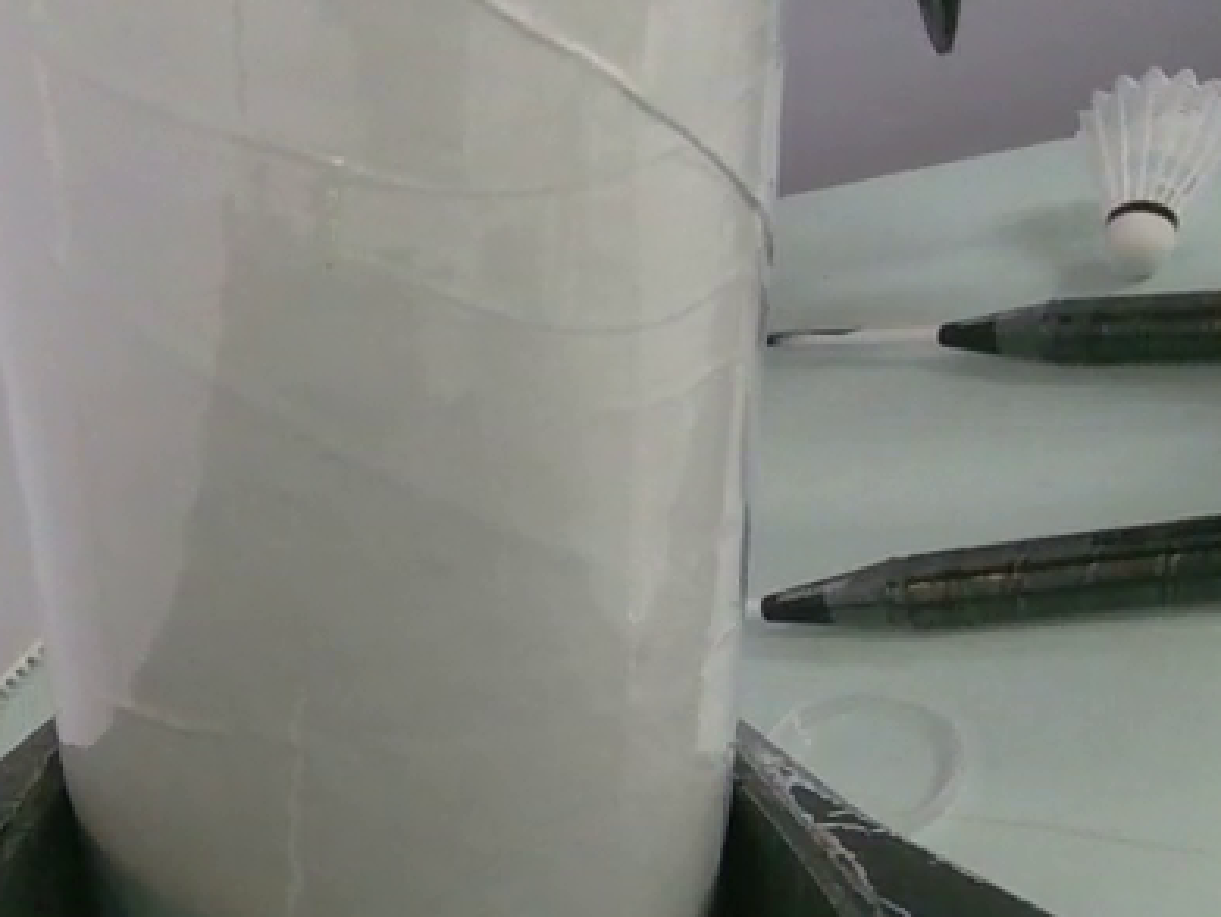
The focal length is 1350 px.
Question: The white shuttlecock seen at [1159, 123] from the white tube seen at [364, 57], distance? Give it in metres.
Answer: 0.570 m

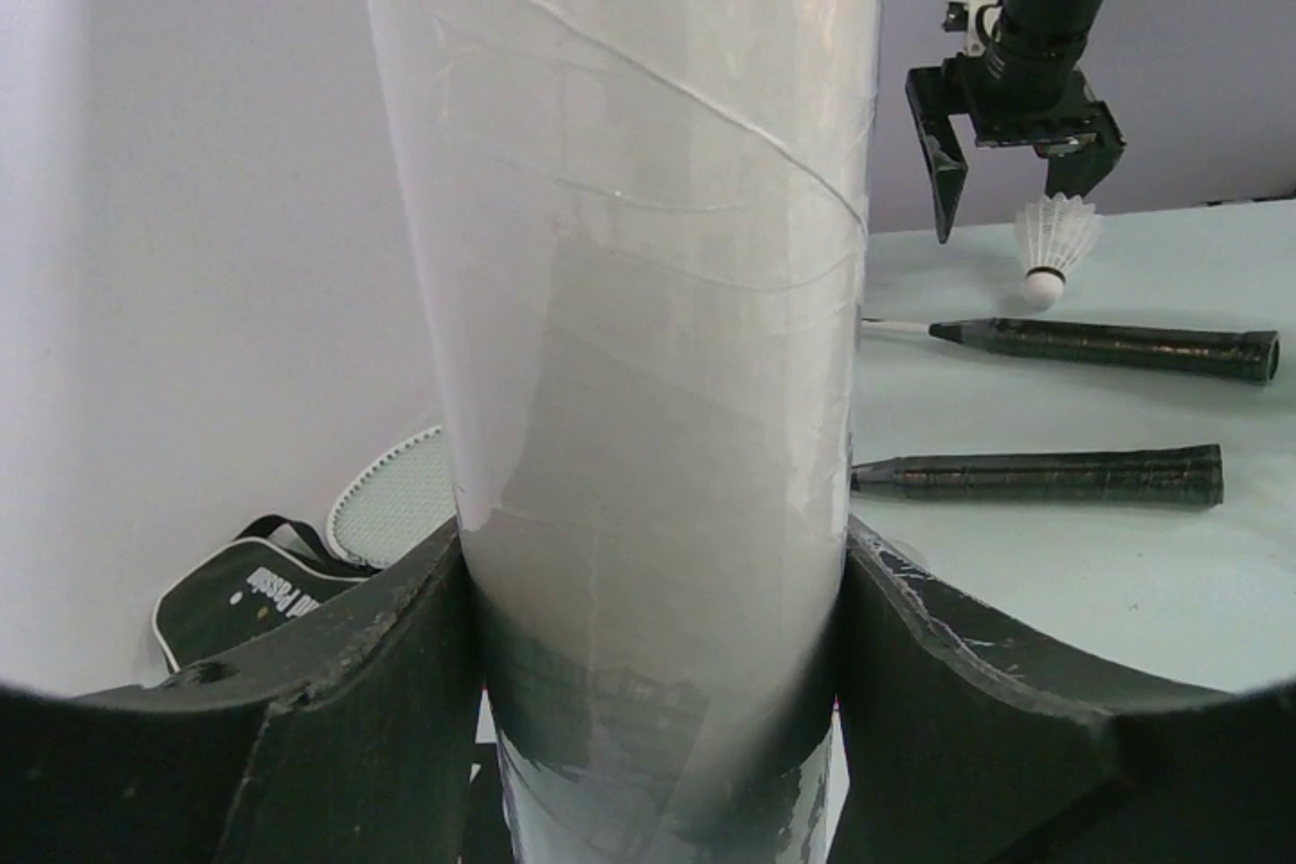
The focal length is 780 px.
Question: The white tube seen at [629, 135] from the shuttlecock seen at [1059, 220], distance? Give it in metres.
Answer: 0.573 m

